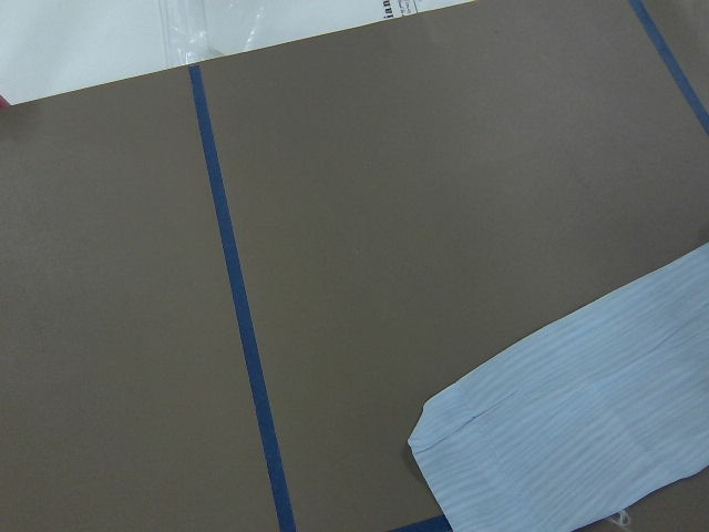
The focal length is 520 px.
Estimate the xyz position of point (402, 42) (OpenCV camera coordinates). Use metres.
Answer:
(0.042, -0.199, 0.452)

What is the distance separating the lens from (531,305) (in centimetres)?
37.3

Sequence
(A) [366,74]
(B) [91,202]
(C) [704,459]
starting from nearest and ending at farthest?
(C) [704,459]
(B) [91,202]
(A) [366,74]

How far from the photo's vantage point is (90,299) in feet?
1.244

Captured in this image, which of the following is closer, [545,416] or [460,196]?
[545,416]

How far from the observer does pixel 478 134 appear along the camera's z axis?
16.54 inches

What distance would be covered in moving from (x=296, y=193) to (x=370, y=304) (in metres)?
0.107

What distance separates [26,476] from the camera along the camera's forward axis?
34.0cm

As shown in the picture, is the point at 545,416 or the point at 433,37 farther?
the point at 433,37

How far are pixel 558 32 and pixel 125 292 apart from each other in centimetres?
42.2

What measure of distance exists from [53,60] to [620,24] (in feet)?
1.903

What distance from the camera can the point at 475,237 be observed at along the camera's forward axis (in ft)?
1.280

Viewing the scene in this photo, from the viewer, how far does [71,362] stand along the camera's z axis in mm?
364

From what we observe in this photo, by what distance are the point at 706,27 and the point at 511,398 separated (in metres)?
0.379

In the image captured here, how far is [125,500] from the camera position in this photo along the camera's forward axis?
334 millimetres

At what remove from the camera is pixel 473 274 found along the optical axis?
1.249 ft

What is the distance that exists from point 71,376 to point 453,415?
0.873 ft

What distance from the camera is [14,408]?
0.354 m

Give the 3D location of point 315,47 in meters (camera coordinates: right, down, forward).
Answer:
(-0.035, -0.194, 0.452)

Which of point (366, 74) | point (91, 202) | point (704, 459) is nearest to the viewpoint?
point (704, 459)

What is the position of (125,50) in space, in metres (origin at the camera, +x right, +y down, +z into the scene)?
(-0.255, -0.243, 0.572)

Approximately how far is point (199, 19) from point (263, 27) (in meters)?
0.073
